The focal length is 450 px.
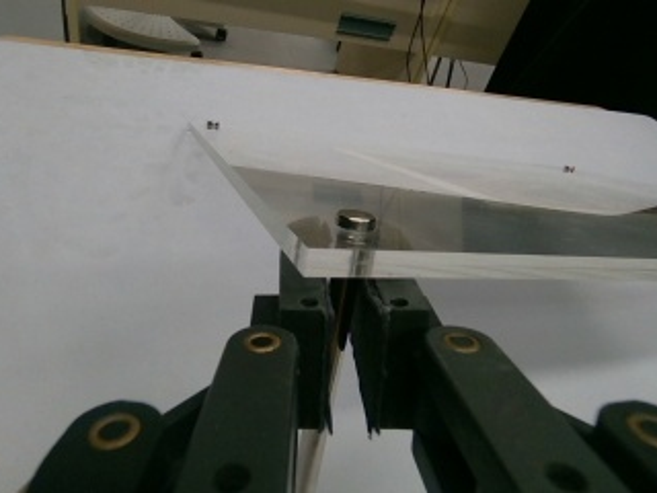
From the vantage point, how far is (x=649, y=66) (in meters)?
1.167

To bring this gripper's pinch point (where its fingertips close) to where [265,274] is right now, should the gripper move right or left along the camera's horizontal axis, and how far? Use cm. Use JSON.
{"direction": "left", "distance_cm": 3.0}

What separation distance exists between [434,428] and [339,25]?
155.5 cm

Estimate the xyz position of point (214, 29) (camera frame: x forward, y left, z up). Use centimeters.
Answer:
(203.7, 53.4, 101.3)

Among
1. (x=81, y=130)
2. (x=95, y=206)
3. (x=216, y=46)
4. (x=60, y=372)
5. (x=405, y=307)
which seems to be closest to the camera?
(x=405, y=307)

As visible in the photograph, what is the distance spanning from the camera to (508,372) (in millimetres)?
65

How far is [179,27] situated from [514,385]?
6.393 feet

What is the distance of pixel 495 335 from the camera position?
0.231 metres

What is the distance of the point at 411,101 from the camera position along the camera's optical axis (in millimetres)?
442

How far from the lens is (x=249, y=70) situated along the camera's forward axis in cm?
38.5

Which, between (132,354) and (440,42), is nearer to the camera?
(132,354)

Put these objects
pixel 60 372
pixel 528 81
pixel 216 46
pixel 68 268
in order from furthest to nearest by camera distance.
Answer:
pixel 216 46 → pixel 528 81 → pixel 68 268 → pixel 60 372

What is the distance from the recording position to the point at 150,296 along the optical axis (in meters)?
0.183

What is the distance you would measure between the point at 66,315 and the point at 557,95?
150.4cm

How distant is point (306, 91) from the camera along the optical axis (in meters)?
0.387

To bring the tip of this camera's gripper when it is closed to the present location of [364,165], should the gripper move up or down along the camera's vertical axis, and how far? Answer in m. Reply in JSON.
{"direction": "up", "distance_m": 0.063}

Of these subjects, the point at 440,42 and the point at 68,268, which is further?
the point at 440,42

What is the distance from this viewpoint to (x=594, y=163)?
17.96 inches

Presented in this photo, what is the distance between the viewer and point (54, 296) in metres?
0.168

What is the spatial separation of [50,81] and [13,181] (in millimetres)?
112

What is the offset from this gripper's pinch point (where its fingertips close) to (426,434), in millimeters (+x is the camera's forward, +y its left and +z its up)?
(-39, -16, -24)

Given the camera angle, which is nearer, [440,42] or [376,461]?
[376,461]

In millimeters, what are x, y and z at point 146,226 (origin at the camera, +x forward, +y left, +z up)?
(212, 89, 10)

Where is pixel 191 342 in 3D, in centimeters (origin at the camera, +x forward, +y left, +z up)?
(17.4, 5.5, -3.8)

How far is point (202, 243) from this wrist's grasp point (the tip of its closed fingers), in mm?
119

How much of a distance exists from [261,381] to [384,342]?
0.024 meters

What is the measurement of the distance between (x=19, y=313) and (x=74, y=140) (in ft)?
0.407
